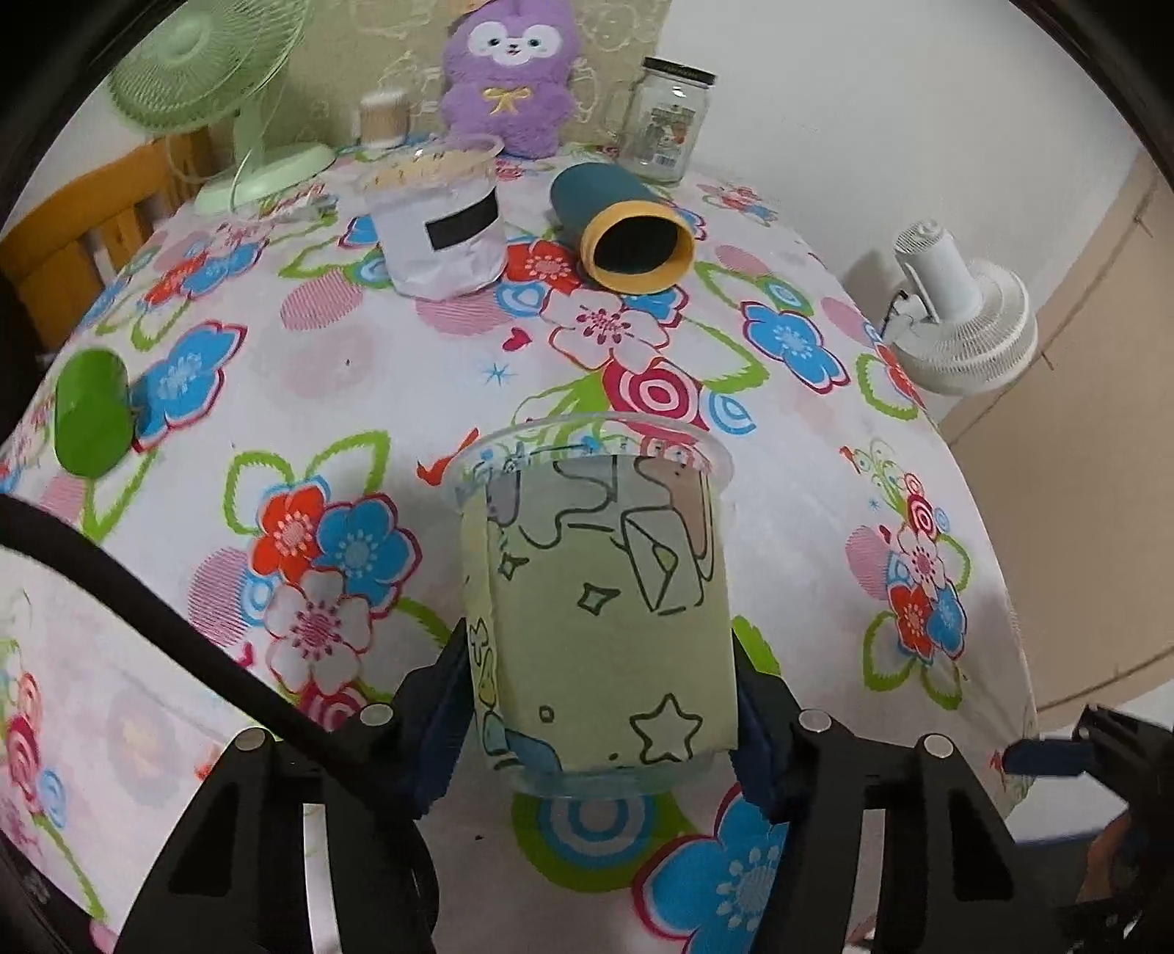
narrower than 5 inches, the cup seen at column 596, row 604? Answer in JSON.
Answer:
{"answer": true}
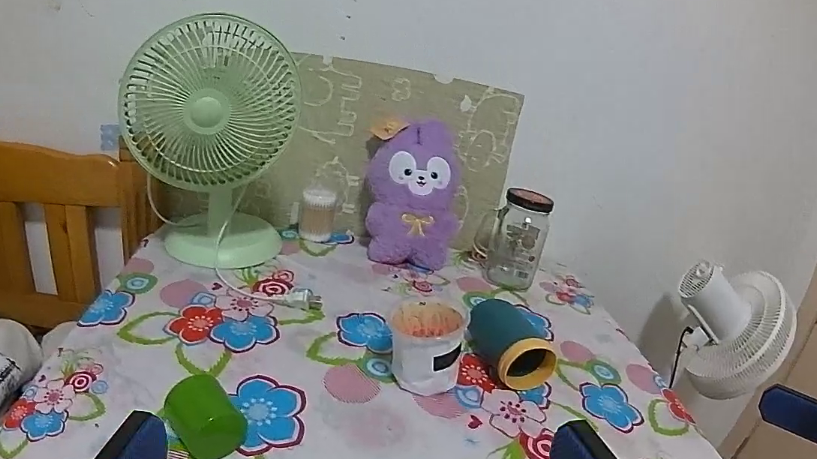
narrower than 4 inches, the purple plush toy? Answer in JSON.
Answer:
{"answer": false}
